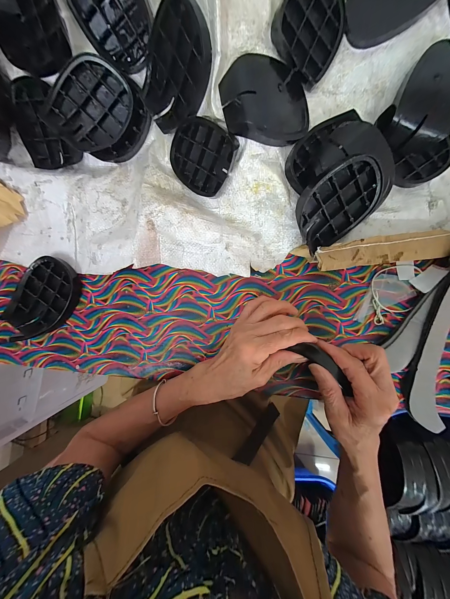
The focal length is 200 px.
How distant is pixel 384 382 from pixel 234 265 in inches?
8.73

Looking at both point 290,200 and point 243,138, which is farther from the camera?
point 290,200

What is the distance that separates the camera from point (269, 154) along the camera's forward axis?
0.28 meters

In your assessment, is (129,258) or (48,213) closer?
(129,258)

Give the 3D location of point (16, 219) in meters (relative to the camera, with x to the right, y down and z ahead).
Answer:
(-0.348, -0.134, 0.341)

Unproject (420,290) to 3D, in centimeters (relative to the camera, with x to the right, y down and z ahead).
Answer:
(28.6, -1.3, 29.9)

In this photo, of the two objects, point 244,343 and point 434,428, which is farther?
point 434,428

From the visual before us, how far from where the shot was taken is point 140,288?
13.20 inches

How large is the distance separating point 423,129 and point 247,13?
265 millimetres

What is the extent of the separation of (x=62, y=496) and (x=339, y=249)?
0.42m

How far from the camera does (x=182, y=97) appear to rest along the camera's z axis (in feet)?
0.94

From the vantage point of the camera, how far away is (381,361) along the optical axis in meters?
0.21

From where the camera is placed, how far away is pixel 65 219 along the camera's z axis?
1.105ft

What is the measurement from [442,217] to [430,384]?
0.813ft

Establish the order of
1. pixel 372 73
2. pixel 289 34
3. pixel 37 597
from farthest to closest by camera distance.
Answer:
pixel 372 73, pixel 289 34, pixel 37 597

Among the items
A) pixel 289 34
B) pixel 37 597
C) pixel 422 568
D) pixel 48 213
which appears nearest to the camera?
pixel 37 597

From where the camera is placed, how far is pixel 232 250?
0.997ft

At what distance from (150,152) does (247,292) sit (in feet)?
0.91

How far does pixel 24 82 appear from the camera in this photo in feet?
1.02

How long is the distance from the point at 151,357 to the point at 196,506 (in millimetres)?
191

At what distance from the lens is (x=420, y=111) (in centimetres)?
26.8

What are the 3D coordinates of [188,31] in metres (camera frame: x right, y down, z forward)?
(-0.043, -0.315, 0.240)

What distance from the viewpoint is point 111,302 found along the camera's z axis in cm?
33.8
